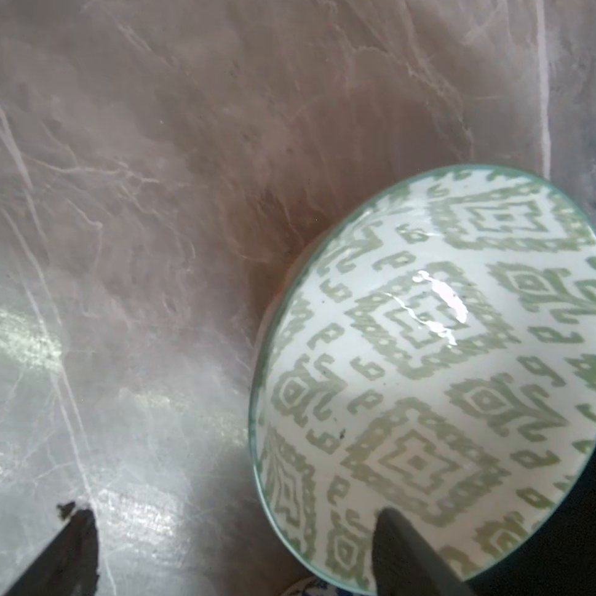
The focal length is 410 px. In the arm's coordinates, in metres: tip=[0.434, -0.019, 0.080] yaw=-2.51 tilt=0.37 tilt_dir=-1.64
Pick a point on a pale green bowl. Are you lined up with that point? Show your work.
Pale green bowl: pixel (429, 370)
Where the gripper would land: (192, 407)
Offset right in the picture: about 0.093 m
Offset up in the picture: about 0.010 m
Picture right, in the arm's axes = (cos(yaw), sin(yaw)) = (cos(-2.51), sin(-2.51)) = (-0.807, -0.590)
Picture up, in the arm's axes = (-sin(yaw), cos(yaw)) = (0.590, -0.807)
Move = offset right * picture right + offset up * picture up = 0.093 * (-0.807, -0.590) + 0.010 * (0.590, -0.807) = (-0.069, -0.063) m
New position = tip + move = (0.434, -0.019) + (-0.069, -0.063) = (0.365, -0.082) m
Length of the move = sqrt((-0.069)^2 + (-0.063)^2) = 0.093 m
Lined up (within 0.02 m)? 0.093 >= 0.02, so no
